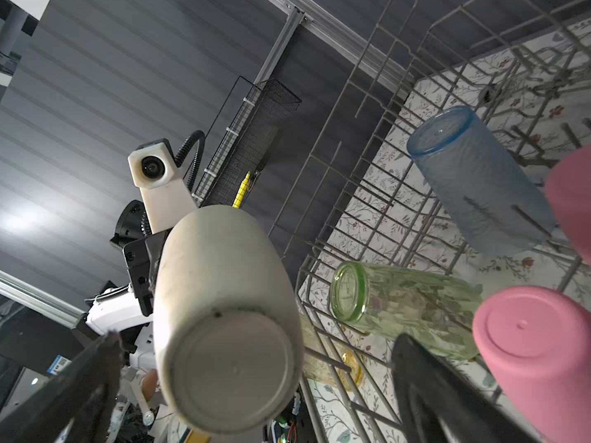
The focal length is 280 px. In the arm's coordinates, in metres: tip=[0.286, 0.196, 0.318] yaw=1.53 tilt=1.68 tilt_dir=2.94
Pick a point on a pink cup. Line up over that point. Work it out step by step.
Pink cup: pixel (577, 380)
Going straight down, the gripper lands at: (252, 347)
Gap right in the picture ≈ 0.049 m
Gap up in the picture ≈ 0.036 m (measured parallel to the ground, though from here the point appears below the landing spot)
Picture right, in the arm's axes = (cos(yaw), sin(yaw)) = (cos(1.53), sin(1.53)) = (0.041, 0.999)
Picture up, in the arm's axes = (-sin(yaw), cos(yaw)) = (-0.999, 0.041)
Move = gap right · picture right + gap up · picture up = 0.049 · (0.041, 0.999) + 0.036 · (-0.999, 0.041) = (-0.034, 0.050) m
New position = tip + move = (0.286, 0.196) + (-0.034, 0.050) = (0.252, 0.246) m
Length of the move = √((-0.034)² + 0.050²) = 0.060 m
Lined up to begin with (within 0.02 m)? 0.060 ≥ 0.02, so no
